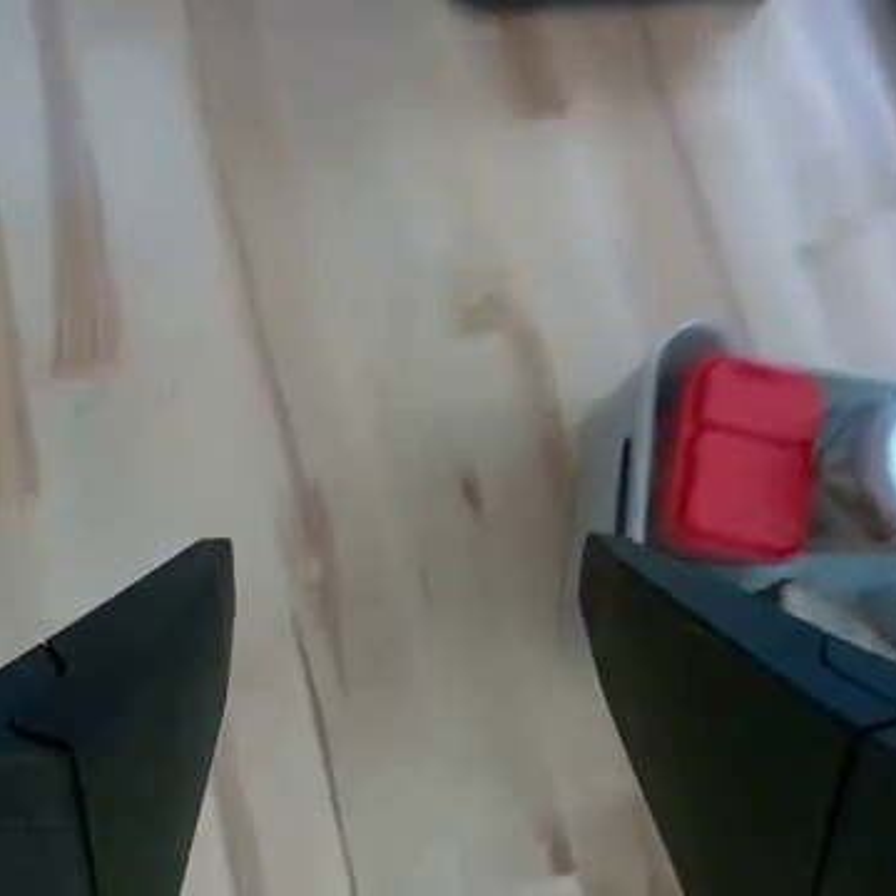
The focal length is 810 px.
[INFO] fingertip advance needed to reach the red-lidded container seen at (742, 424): 0.155 metres
[INFO] sideways offset of the red-lidded container from fingertips: right by 0.119 metres
